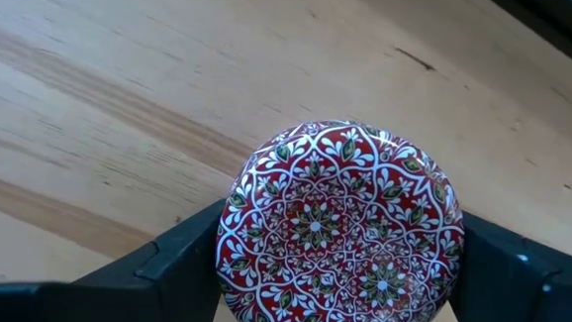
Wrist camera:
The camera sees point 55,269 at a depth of 10.8 centimetres.
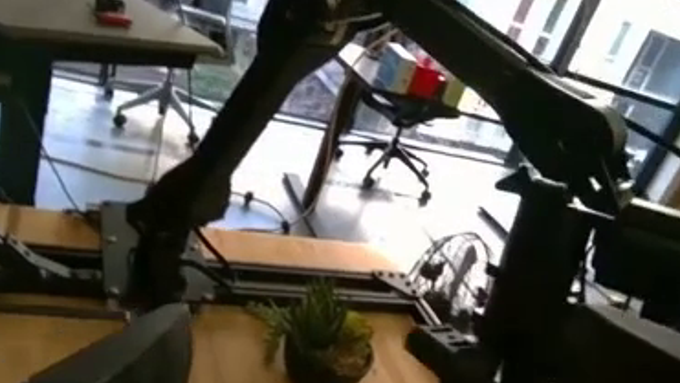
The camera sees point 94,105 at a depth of 343.3 centimetres.
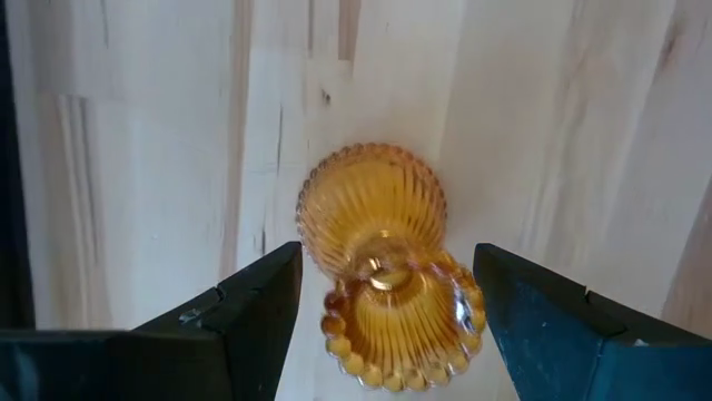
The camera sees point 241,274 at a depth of 8.3 centimetres.
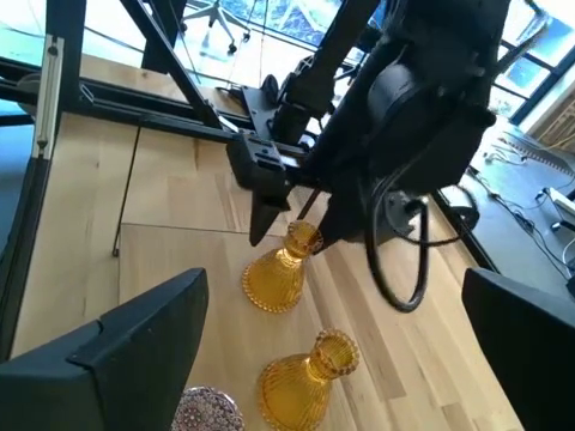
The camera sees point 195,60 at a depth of 274.1 centimetres.
